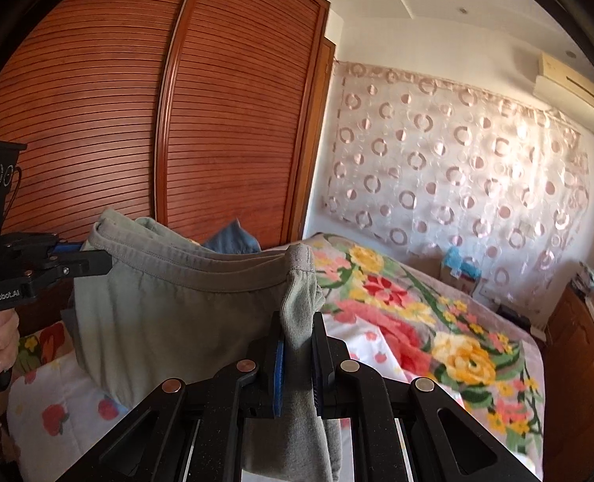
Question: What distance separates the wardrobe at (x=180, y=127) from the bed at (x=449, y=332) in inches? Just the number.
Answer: 47.1

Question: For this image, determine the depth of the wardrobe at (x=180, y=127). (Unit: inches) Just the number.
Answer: 26.4

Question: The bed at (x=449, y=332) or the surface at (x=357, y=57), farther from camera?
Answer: surface at (x=357, y=57)

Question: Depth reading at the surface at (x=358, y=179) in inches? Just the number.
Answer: 75.7

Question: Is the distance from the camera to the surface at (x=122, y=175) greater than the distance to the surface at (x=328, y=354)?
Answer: Yes.

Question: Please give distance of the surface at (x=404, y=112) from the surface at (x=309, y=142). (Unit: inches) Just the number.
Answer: 35.8

